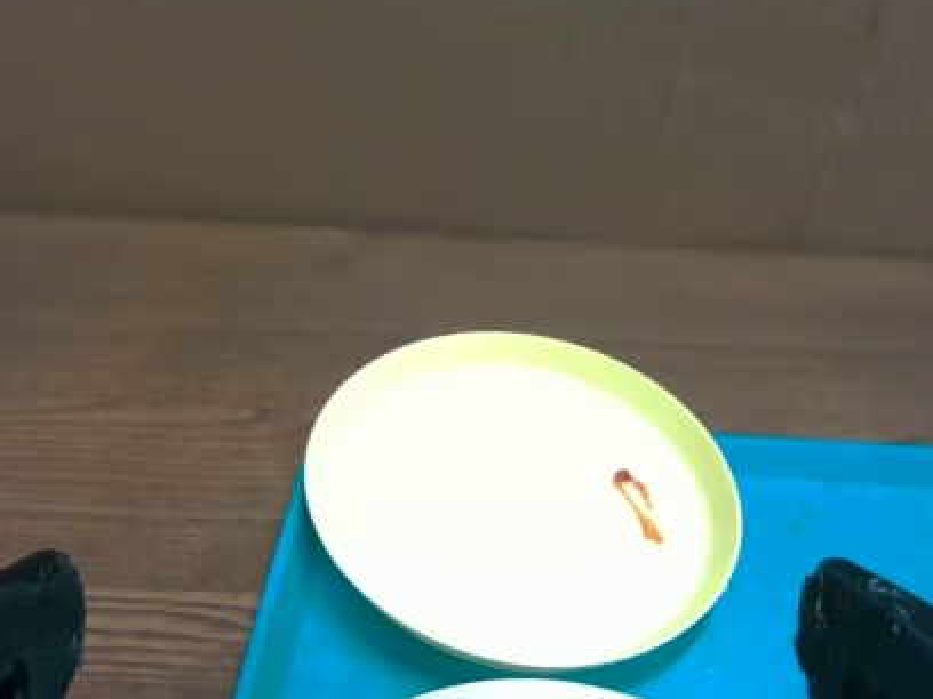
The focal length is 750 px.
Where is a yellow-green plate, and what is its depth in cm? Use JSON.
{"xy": [495, 521], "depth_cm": 32.4}
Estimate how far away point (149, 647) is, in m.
0.268
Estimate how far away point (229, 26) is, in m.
0.527
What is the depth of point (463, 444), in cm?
35.6
